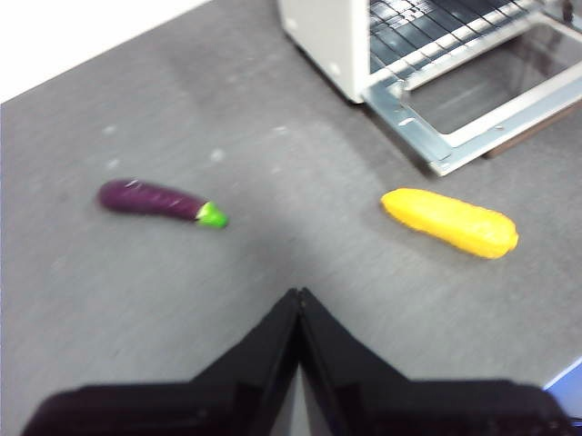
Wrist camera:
pixel of the dark grey table: [136, 299]
the oven at pixel [326, 35] depth: 49.7 cm
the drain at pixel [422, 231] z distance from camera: Drain not visible
